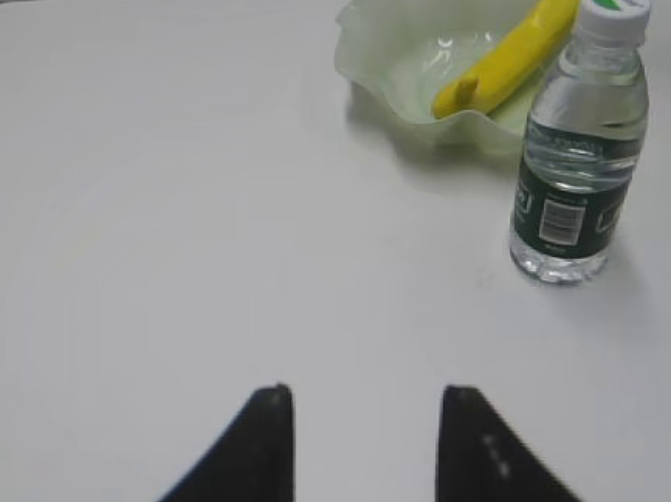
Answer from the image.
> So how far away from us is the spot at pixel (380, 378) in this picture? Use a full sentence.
The spot at pixel (380, 378) sits 40.9 centimeters from the camera.
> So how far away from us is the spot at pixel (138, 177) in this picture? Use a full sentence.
The spot at pixel (138, 177) sits 52.8 centimeters from the camera.
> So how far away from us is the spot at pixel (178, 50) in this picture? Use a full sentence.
The spot at pixel (178, 50) sits 63.2 centimeters from the camera.
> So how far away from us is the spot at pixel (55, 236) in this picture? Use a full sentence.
The spot at pixel (55, 236) sits 49.5 centimeters from the camera.
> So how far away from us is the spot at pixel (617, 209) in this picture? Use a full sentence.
The spot at pixel (617, 209) sits 40.6 centimeters from the camera.
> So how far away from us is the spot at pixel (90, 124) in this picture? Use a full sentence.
The spot at pixel (90, 124) sits 57.1 centimeters from the camera.
